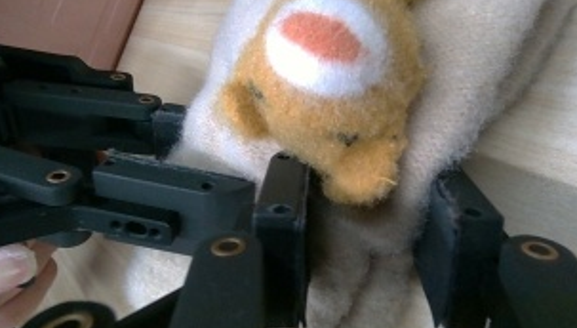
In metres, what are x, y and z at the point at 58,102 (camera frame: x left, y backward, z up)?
(0.076, -0.141, 0.021)

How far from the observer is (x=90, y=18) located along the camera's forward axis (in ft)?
0.769

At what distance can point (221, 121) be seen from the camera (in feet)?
0.387

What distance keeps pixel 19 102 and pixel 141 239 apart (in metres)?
0.076

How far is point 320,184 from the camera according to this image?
3.37 inches

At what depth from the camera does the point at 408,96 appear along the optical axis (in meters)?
0.078

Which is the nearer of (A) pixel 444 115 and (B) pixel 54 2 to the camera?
(A) pixel 444 115

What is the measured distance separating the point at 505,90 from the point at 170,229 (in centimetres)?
8.2

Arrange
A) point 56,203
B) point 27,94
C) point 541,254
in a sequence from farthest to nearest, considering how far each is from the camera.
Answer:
point 27,94 > point 56,203 > point 541,254

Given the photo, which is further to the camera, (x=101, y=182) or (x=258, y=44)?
(x=101, y=182)

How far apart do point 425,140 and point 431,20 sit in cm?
2.4

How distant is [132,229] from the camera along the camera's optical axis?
0.107 metres

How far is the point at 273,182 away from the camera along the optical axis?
0.079 m

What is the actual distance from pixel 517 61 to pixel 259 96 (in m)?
0.056

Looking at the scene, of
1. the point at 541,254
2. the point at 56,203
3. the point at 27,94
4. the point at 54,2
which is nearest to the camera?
the point at 541,254

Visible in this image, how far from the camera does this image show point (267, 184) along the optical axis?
7.8cm

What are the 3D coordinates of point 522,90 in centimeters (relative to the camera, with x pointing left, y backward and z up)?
(-5.7, -9.7, 1.8)

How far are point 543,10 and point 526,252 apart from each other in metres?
0.054

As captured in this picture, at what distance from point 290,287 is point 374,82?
3.9cm

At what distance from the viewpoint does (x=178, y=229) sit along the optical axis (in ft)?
0.308

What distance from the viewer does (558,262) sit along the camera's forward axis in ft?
0.196

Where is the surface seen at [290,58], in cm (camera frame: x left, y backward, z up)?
(0.0, -7.5, 1.9)

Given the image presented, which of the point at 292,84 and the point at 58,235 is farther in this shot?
the point at 58,235
